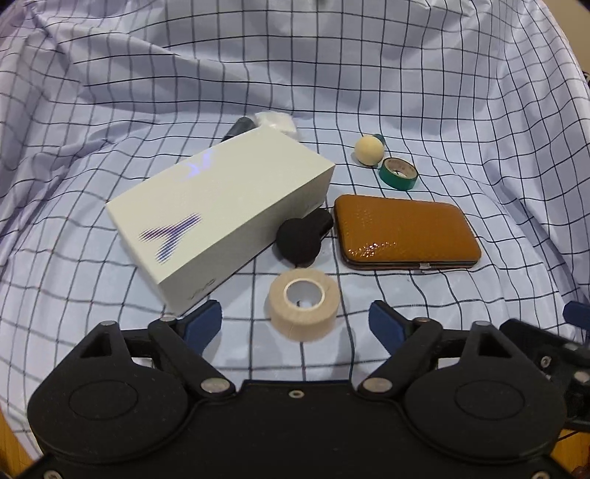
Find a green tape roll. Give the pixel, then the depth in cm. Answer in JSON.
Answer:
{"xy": [398, 173], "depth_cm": 31.1}

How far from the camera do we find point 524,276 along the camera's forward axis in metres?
0.24

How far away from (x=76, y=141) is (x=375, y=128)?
0.45 meters

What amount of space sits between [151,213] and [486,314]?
29.0cm

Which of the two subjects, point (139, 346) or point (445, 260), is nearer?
point (139, 346)

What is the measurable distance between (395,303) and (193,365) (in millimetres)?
177

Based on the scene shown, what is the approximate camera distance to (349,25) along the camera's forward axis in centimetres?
29.6

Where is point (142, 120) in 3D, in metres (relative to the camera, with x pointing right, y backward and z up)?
(-0.229, -0.332, 0.177)

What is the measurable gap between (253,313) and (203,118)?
0.30 m

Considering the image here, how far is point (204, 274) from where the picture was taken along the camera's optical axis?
0.600 ft

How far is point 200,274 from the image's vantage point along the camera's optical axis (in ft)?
0.58

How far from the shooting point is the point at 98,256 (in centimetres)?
20.5

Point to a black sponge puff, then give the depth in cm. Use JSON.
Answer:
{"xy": [302, 238], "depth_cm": 22.1}

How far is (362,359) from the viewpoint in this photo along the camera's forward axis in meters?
0.18

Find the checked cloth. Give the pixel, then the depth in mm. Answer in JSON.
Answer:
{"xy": [111, 111], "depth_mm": 307}

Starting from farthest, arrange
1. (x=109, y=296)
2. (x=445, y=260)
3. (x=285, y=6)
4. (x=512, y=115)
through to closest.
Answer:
(x=512, y=115)
(x=285, y=6)
(x=445, y=260)
(x=109, y=296)

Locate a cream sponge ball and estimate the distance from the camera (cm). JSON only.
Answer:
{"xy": [367, 149], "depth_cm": 32.1}

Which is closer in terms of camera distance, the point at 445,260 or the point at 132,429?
the point at 132,429

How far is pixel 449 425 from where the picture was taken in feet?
0.13

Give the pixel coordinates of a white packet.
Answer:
(277, 122)

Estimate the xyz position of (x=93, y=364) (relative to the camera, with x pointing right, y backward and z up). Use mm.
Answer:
(-57, -55, -35)

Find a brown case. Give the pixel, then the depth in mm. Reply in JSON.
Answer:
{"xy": [406, 232], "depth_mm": 242}

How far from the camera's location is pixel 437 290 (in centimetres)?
21.7
